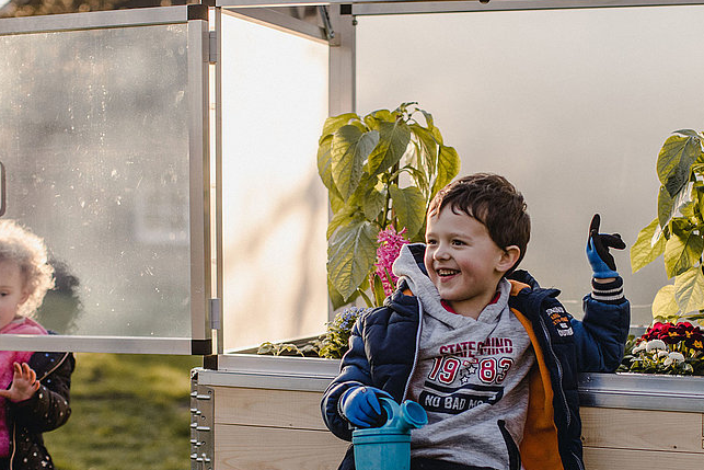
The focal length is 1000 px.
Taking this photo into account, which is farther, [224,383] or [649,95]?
[649,95]

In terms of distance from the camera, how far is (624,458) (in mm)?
2315

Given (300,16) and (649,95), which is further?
(300,16)

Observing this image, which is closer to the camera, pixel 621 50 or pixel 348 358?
pixel 348 358

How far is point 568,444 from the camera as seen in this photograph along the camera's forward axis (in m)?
2.20

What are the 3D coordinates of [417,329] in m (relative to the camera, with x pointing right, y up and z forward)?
(0.15, -0.21, 2.23)

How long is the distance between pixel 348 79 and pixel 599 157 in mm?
904

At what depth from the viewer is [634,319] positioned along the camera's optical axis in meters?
3.29

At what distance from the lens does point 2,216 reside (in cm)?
276

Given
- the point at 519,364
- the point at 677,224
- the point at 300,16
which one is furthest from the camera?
the point at 300,16

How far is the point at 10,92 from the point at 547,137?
67.3 inches

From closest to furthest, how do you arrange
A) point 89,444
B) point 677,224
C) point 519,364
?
point 519,364 → point 677,224 → point 89,444

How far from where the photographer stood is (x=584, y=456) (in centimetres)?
235

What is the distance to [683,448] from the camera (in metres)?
2.27

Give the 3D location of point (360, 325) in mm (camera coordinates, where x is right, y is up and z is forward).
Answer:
(21, -211, 2320)

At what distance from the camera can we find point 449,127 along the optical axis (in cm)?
347

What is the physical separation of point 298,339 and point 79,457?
3.77 meters

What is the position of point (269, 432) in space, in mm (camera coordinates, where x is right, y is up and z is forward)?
(-213, -511, 2590)

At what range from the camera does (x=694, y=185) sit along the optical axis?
2642mm

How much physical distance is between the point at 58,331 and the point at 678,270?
172 cm

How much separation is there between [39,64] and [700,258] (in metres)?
1.90

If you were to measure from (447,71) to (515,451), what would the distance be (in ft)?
5.53

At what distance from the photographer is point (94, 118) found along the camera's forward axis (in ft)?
8.89
